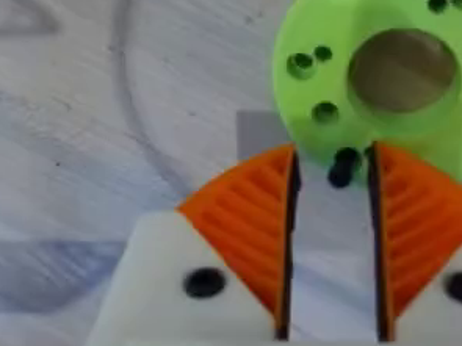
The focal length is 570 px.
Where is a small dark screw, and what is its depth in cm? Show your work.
Pixel: (342, 166)
Endpoints: (334, 186), (352, 149)
Size in pixels = sqrt((352 - 334)^2 + (186 - 149)^2) = 41 px
Physical size: about 1.5 cm
Depth = focal length * physical size / size in pixels = 570 * 1.5 / 41 = 20.9 cm
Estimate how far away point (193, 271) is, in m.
0.146
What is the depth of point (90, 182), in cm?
24.6
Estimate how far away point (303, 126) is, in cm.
19.7
